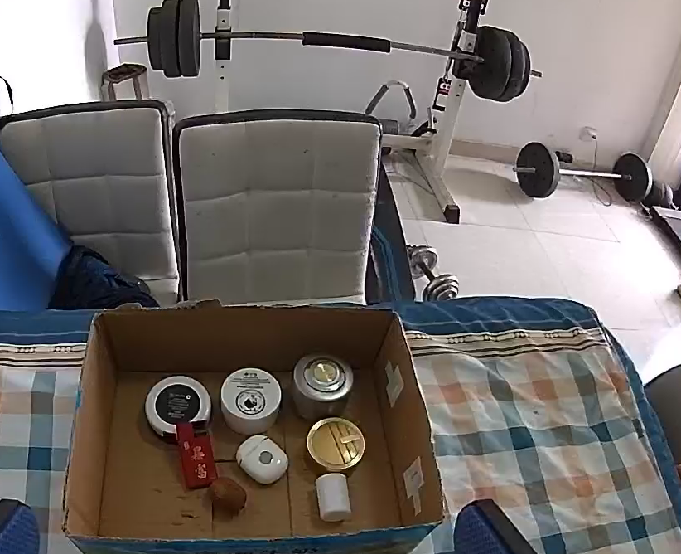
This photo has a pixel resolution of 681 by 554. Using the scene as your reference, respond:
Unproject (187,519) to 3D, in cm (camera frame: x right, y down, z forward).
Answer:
(-14.4, 23.5, 43.5)

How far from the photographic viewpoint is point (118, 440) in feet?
1.575

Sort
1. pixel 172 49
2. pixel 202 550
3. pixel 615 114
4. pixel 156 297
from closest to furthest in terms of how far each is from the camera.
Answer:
pixel 202 550 → pixel 156 297 → pixel 172 49 → pixel 615 114

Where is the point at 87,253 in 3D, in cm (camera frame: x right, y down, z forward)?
(-52.5, -6.2, 97.1)

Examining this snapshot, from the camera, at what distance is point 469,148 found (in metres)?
2.560

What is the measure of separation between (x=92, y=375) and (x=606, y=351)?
2.209ft

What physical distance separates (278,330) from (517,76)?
1.725 metres

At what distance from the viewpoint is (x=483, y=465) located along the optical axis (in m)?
0.543

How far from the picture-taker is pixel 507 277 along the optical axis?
1935 mm

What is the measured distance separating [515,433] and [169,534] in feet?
1.369

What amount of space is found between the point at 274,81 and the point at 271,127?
139.6cm

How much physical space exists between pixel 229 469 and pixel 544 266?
185.5 cm

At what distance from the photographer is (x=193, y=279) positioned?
0.992 metres

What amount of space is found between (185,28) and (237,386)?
145.9cm

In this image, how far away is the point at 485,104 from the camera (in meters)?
2.402

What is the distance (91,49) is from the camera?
1568 mm

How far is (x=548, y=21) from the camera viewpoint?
2.082 metres

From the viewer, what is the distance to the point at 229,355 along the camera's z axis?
0.553 meters

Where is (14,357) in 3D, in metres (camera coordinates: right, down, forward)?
(-0.401, 0.089, 0.528)

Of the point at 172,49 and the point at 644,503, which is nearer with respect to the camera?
the point at 644,503

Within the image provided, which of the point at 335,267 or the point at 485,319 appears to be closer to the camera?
the point at 485,319

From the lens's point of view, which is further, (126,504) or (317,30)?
(317,30)

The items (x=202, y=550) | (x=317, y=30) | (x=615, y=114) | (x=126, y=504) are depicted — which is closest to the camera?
(x=202, y=550)
